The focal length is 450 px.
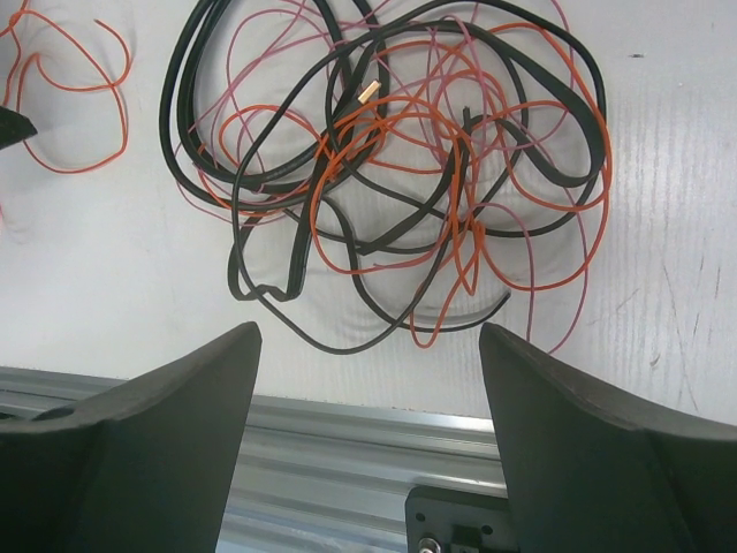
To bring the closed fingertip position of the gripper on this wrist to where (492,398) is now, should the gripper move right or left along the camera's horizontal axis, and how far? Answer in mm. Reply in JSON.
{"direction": "right", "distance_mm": 37}

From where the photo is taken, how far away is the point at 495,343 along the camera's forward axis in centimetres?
12.7

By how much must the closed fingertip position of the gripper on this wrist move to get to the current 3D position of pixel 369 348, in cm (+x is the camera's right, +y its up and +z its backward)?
(0.1, -2.3, -12.5)

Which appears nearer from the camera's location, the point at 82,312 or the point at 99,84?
the point at 99,84

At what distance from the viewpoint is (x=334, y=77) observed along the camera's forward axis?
220 mm

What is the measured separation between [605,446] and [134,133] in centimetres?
32.9

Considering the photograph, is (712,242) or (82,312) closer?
(712,242)

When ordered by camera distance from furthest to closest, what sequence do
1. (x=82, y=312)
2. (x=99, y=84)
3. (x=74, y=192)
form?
(x=82, y=312) → (x=74, y=192) → (x=99, y=84)

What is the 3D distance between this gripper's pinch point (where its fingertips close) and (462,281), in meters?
0.108

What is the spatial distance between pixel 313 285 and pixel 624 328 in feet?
0.562

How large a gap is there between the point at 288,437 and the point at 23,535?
0.896 feet

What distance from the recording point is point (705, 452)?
0.156 ft

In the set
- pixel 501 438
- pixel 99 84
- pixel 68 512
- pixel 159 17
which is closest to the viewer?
pixel 68 512

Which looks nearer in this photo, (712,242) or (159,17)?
(712,242)

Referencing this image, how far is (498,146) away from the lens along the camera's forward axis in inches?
8.67

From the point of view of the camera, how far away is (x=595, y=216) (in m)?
0.213

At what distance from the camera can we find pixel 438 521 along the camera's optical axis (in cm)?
27.6

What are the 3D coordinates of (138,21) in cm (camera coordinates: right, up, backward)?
(-14.6, 16.5, -28.1)

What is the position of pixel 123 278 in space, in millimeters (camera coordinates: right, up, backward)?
(-185, 3, -335)

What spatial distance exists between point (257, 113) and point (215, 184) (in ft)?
0.160

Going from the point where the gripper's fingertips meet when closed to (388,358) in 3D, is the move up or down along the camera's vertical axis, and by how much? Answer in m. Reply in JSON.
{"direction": "down", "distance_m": 0.028}

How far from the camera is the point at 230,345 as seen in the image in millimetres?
119

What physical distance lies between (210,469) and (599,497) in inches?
3.19

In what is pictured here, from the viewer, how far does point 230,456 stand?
119 mm

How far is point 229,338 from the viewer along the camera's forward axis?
12.3 centimetres

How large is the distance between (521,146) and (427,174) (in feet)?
0.180

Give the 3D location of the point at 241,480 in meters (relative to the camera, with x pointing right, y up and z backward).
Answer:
(-0.098, -0.151, -0.339)
